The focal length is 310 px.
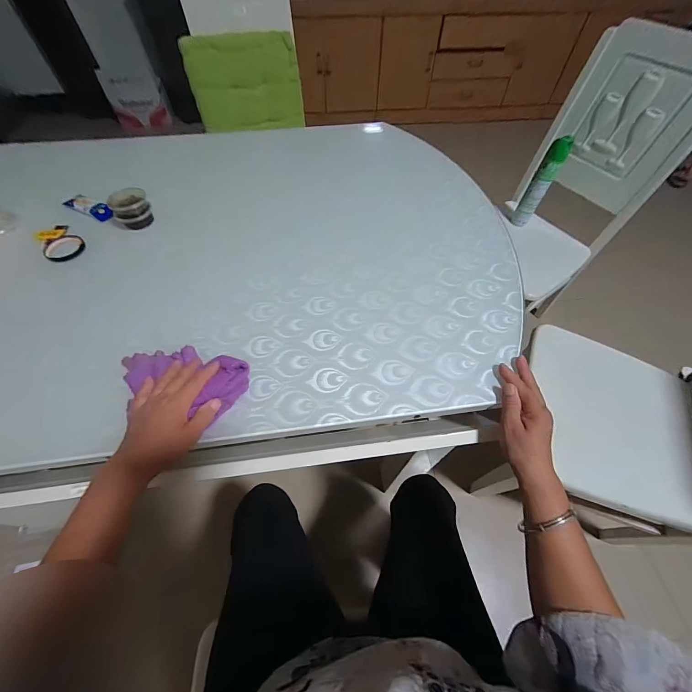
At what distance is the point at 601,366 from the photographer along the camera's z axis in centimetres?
76.5

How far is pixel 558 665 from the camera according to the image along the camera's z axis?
0.30 meters

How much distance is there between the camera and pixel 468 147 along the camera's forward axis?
3.815 feet

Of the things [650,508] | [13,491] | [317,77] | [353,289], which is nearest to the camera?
[353,289]

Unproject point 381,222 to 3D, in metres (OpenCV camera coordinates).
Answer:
(0.073, -0.251, 0.634)

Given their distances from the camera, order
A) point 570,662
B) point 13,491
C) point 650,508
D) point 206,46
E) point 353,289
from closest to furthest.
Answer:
1. point 570,662
2. point 353,289
3. point 650,508
4. point 13,491
5. point 206,46

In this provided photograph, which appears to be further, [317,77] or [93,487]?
[317,77]

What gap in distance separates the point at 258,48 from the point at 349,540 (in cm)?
173.7

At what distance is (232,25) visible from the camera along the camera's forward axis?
3.735 ft

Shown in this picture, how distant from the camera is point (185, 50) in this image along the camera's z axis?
3.662ft

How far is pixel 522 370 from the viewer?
1.442ft

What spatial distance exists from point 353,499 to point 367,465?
4.62 inches

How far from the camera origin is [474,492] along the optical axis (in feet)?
3.37

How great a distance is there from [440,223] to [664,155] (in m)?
0.82

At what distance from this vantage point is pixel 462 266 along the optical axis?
0.57 meters

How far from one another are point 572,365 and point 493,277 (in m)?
0.46

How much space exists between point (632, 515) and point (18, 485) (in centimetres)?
154.4

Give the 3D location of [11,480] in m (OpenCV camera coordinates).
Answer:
(-0.849, 0.341, 0.794)

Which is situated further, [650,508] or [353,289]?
[650,508]

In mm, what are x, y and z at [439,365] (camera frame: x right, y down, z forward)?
(136, 28, 456)

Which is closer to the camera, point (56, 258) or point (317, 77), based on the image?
point (56, 258)

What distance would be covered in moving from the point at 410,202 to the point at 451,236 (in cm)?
12.9

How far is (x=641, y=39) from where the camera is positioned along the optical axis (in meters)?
0.85
